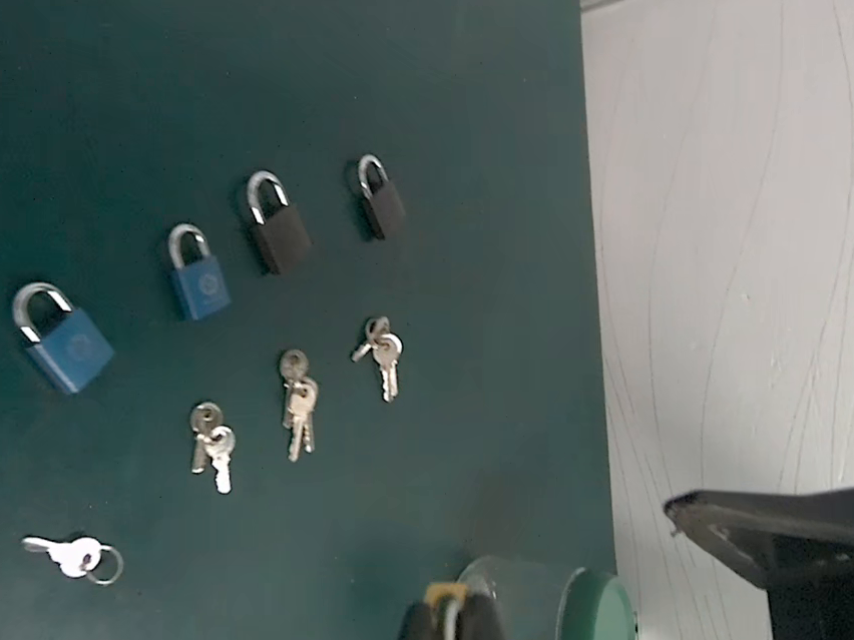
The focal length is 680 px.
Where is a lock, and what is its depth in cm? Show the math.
Location: (381, 192)
Edge pixels: (361, 157), (395, 235)
Size in pixels = sqrt((395 - 361)^2 + (235 - 157)^2) = 85 px
Actual size: about 5.3 cm
Depth = focal length * actual size / size in pixels = 680 * 5.3 / 85 = 42.4 cm
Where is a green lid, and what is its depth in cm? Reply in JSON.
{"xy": [601, 622], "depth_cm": 42.6}
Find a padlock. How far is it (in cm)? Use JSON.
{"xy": [73, 351], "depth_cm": 27.1}
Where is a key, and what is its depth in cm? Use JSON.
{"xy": [221, 443], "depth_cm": 33.3}
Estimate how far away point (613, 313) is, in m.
0.851
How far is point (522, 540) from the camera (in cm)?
58.4
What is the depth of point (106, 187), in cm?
30.1
